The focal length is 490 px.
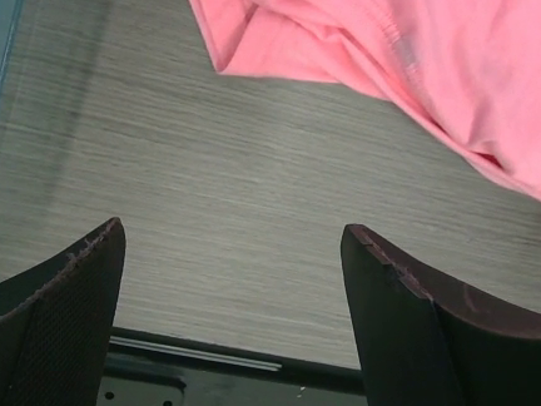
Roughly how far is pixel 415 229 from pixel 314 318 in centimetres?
9.3

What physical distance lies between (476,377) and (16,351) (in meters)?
0.07

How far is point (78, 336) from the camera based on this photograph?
0.10 m

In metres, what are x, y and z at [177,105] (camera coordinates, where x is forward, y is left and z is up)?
(0.288, 0.056, 0.058)

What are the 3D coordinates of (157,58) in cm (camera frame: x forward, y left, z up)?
(27.7, 6.5, 8.4)

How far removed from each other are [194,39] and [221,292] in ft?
0.54

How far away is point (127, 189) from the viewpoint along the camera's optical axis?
0.985ft

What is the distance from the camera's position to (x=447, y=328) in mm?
80

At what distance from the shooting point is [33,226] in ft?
0.98

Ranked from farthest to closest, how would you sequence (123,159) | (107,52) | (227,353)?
(227,353) → (123,159) → (107,52)

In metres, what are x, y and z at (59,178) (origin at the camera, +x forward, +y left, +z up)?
(0.291, 0.128, 0.015)

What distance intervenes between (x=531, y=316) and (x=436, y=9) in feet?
0.75

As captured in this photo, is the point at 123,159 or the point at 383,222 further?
the point at 383,222

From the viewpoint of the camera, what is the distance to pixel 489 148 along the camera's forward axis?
0.29 m

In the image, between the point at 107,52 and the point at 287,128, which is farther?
the point at 287,128

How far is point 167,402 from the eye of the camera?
0.35 m

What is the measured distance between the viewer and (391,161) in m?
0.32

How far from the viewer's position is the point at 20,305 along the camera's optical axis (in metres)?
0.08

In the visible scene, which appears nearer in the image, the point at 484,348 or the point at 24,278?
the point at 484,348

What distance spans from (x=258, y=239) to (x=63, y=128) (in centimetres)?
14.0

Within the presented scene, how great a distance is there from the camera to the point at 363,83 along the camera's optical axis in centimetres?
29.7

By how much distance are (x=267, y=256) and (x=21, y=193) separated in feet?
0.52

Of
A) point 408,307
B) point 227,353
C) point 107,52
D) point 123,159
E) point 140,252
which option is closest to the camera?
point 408,307
